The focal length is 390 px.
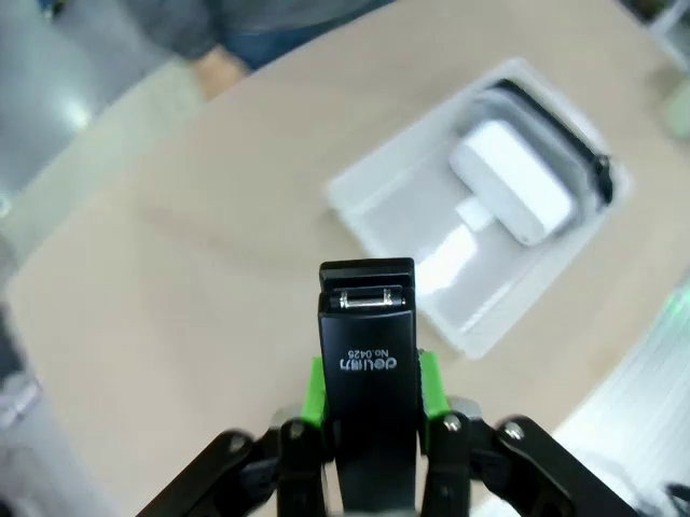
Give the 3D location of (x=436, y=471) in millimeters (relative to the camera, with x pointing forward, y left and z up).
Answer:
(88, -23, -53)

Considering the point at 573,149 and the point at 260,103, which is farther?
the point at 260,103

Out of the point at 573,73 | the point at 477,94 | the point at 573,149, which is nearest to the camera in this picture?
the point at 573,149

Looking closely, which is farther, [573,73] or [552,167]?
[573,73]

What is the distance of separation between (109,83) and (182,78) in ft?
1.23

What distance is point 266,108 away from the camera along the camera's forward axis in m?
0.46

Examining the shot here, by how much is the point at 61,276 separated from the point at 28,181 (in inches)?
53.43

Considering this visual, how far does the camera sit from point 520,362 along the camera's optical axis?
407mm

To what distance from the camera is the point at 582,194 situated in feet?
1.17

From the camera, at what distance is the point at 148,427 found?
38.3cm

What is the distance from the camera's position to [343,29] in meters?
0.49

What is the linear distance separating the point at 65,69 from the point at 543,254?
81.15 inches

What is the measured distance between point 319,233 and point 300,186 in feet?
0.20

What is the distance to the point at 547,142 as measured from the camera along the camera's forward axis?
364mm

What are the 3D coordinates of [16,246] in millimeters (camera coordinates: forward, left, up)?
(1205, 1357, 75)

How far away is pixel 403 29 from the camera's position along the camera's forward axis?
0.50 meters

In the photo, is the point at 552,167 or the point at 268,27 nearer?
the point at 552,167

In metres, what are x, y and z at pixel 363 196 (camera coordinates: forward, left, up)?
(0.433, -0.021, 0.076)

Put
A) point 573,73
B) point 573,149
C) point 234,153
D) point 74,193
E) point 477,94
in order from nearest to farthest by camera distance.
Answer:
point 573,149 < point 477,94 < point 234,153 < point 573,73 < point 74,193

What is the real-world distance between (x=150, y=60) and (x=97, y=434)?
5.136 feet

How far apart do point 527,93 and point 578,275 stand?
0.752 ft

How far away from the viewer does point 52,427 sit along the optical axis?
0.94 m

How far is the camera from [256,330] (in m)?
0.41
